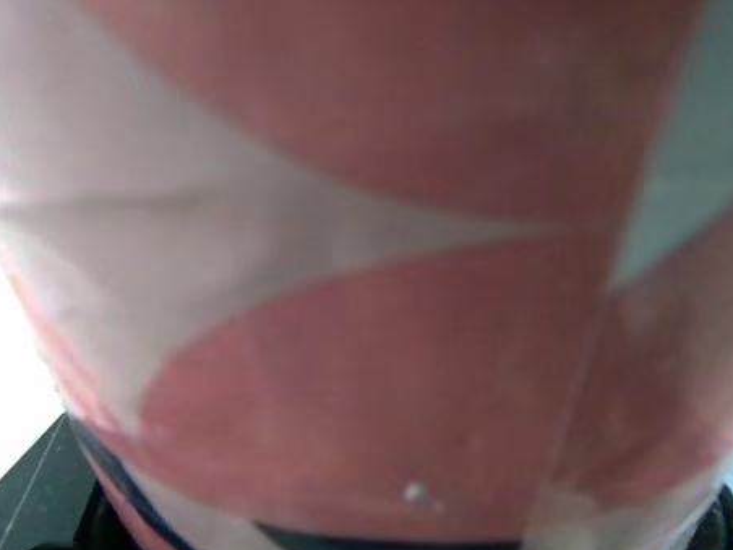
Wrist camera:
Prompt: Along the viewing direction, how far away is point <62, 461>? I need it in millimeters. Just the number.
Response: 67

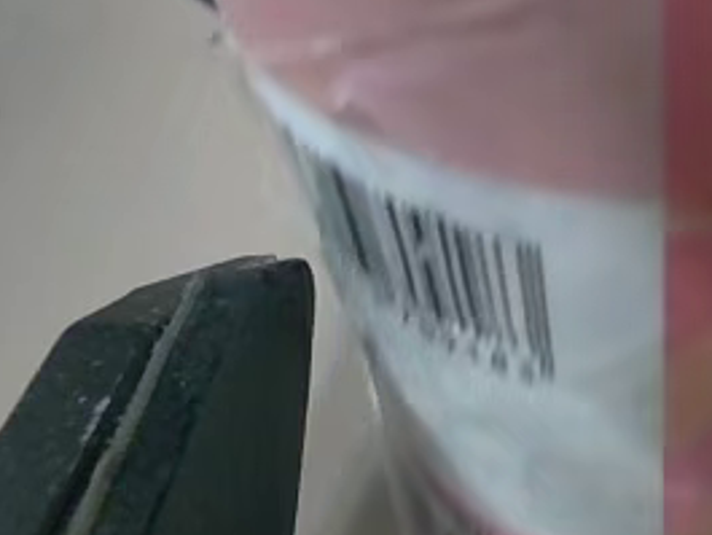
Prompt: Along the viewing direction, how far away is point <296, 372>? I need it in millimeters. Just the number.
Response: 94

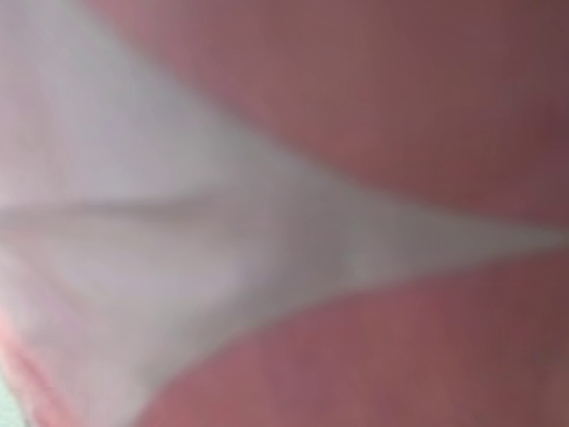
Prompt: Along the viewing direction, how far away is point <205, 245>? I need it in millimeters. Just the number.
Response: 52

